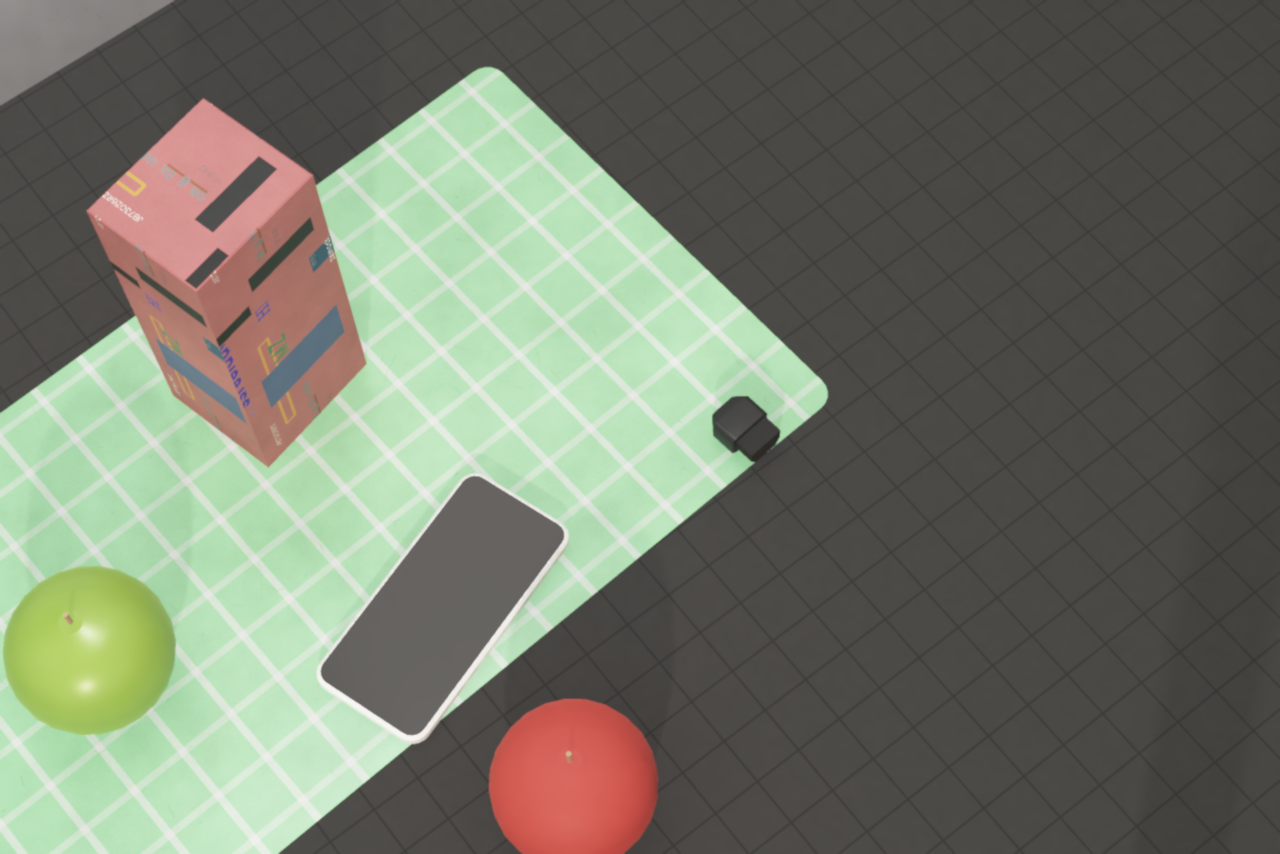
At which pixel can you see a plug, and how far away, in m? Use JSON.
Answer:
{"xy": [744, 428], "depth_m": 1.183}

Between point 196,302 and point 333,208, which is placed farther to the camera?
point 333,208

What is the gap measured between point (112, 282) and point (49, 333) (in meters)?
0.045

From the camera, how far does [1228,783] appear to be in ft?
3.642

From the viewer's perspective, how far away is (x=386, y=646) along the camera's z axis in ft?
3.749

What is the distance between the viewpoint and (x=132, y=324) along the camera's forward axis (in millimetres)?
1238

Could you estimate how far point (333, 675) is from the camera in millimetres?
1136

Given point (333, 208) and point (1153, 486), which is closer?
point (1153, 486)

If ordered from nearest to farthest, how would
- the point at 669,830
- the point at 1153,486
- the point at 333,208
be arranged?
the point at 669,830, the point at 1153,486, the point at 333,208

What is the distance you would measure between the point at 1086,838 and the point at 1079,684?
0.263 feet

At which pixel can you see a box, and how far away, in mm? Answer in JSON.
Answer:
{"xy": [233, 280], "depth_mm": 1046}

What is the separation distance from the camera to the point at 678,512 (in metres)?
1.181

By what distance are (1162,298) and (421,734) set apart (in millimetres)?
471

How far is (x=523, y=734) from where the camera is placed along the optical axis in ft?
3.476

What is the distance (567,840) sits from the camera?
104.4 centimetres

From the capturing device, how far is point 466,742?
1128mm

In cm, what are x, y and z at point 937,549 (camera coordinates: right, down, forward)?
(15.6, 6.4, 116.9)

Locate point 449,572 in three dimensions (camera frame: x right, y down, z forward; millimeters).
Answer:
(-99, 76, 1160)

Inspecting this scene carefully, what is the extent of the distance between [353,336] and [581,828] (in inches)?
12.01
